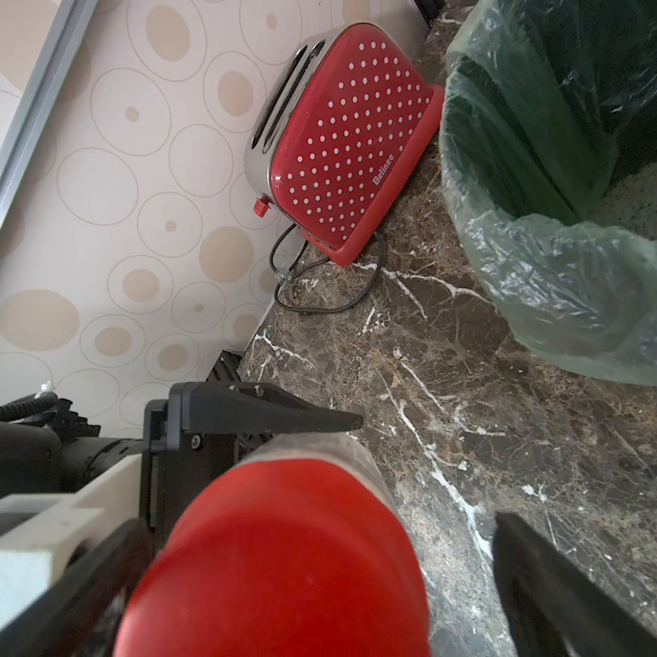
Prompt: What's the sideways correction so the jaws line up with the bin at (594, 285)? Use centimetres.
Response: 10.4cm right.

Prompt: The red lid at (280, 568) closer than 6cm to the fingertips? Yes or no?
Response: Yes.

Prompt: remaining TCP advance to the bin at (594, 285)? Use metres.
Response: 0.071m.

